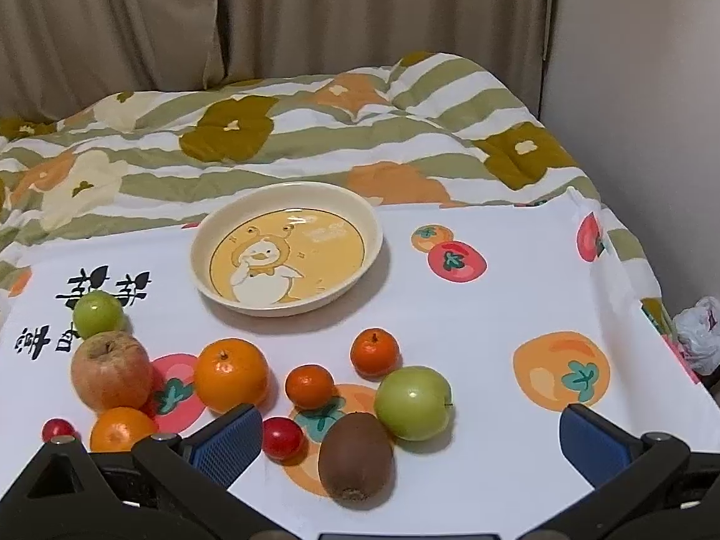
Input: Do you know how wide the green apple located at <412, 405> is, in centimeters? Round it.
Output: Approximately 5 centimeters.
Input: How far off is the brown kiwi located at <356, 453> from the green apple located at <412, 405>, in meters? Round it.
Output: Somewhere around 0.05 meters.
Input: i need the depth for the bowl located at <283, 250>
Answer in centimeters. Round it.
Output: Depth: 47 centimeters.
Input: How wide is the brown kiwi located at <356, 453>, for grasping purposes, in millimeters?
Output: About 49 millimeters across.
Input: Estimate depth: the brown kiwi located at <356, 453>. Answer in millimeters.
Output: About 292 millimeters.
